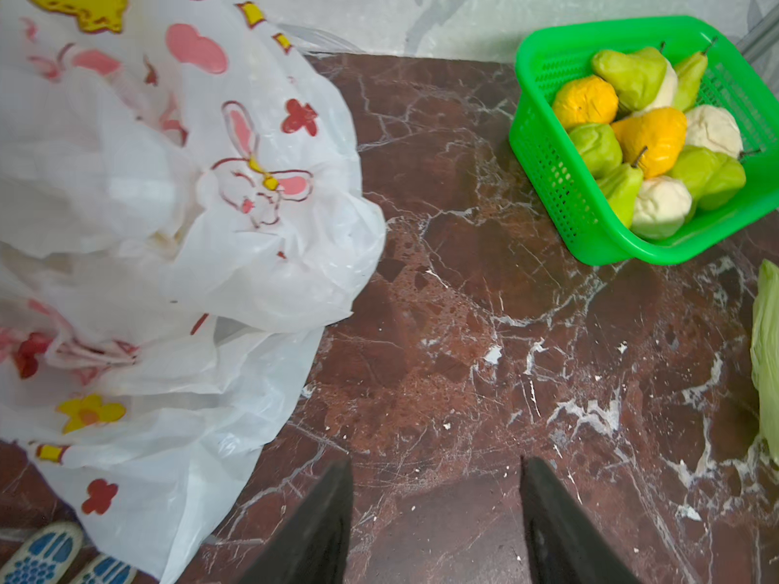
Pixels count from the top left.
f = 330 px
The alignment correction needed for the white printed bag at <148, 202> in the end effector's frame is 131 mm to the left and 55 mm up.
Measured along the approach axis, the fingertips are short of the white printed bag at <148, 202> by 87 mm.
